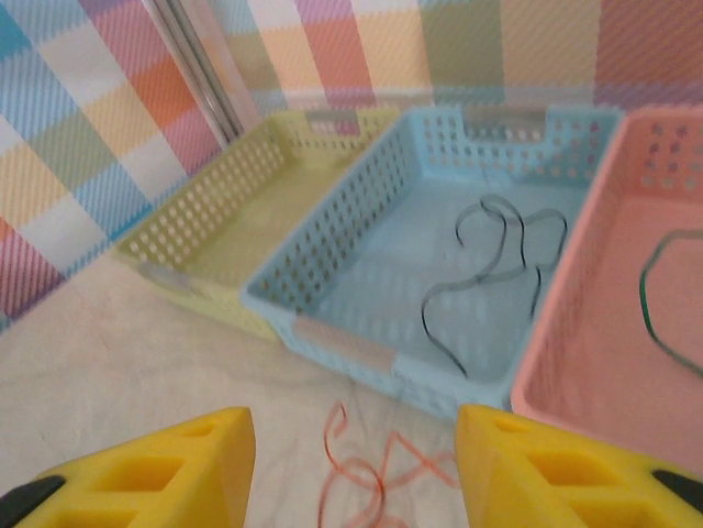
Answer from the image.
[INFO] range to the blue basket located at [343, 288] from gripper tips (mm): 322
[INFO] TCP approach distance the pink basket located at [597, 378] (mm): 154
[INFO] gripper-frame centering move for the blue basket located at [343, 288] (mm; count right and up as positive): -6, -131
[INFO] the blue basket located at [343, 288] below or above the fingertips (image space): above
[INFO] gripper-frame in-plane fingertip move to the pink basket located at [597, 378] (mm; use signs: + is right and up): +164, -120
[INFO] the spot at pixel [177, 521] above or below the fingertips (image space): below
